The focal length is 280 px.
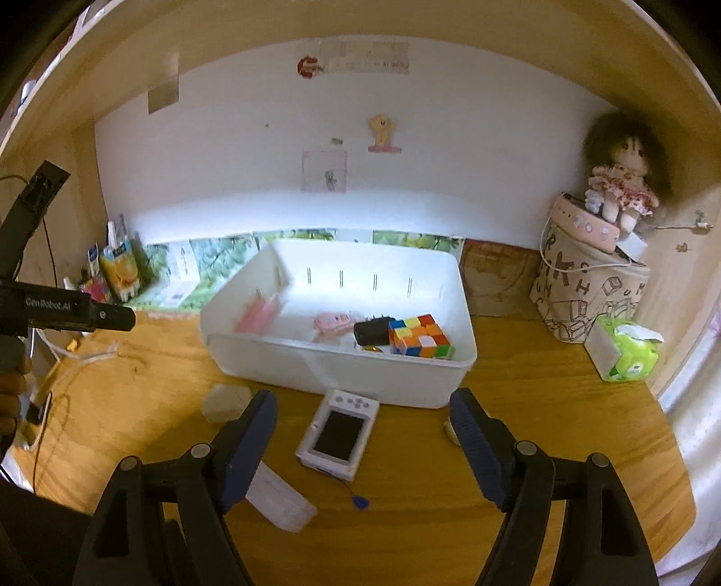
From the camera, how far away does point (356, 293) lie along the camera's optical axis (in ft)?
1.557

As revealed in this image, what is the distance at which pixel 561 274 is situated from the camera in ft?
1.194

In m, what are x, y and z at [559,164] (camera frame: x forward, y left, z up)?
(0.333, -0.331, 0.263)

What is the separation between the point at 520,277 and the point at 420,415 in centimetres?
35.5

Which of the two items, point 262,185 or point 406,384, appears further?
point 262,185

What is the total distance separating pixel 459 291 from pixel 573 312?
0.683 ft

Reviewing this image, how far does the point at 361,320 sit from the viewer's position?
1.304 ft

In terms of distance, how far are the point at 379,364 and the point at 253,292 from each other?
0.838 feet

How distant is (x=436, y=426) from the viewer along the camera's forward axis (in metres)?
0.280

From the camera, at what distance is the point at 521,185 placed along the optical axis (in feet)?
1.218

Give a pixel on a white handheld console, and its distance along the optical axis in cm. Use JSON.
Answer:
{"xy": [339, 433], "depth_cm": 24.8}

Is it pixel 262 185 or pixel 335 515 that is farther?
pixel 262 185

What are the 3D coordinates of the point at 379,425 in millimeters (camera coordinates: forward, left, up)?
(282, -16, -114)

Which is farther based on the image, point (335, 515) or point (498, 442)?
point (335, 515)

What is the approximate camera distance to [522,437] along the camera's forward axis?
0.261 metres

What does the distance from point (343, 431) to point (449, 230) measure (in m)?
0.353

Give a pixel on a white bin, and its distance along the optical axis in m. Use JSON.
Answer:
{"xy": [343, 379], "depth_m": 0.280}

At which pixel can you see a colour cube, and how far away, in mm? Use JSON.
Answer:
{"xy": [419, 341], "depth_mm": 302}

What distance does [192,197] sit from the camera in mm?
410

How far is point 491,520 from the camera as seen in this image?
191 mm
